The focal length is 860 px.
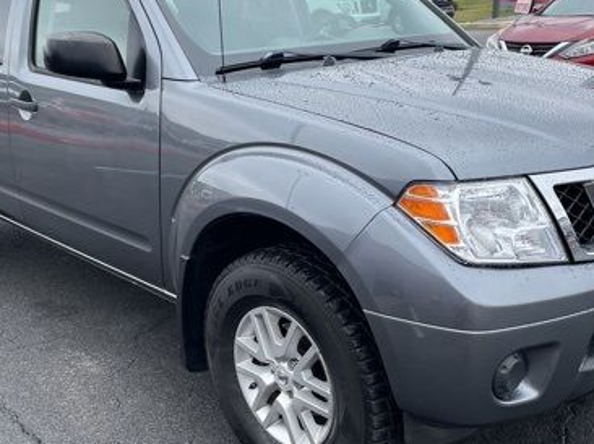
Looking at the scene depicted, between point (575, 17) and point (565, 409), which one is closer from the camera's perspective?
point (565, 409)

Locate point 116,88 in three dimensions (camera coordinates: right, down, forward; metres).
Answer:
(-0.66, -0.49, 3.15)

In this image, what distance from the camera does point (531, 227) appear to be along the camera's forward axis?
7.45 feet

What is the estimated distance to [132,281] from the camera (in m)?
3.43

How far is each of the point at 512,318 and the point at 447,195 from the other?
36 centimetres

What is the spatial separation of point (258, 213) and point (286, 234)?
4.8 inches

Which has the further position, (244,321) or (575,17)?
(575,17)

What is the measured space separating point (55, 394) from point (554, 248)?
2188 mm

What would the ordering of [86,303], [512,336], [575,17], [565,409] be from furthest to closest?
[575,17]
[86,303]
[565,409]
[512,336]

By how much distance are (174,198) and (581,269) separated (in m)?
1.39

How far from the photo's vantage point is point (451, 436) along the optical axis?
2418 millimetres

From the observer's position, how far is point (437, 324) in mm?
2204

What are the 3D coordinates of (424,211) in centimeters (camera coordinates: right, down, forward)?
(34, -3, 226)

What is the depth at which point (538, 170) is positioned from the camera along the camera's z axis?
2.30m

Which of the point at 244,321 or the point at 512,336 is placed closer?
the point at 512,336

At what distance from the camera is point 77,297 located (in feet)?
15.1

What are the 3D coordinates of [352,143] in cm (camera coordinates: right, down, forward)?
(16, -22, 241)

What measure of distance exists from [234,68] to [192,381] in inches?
53.1

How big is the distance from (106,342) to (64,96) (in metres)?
1.22

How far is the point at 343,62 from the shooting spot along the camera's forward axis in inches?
129

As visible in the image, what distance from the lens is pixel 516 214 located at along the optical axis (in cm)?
228

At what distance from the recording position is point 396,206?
7.52 feet

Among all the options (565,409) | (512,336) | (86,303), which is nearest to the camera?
(512,336)
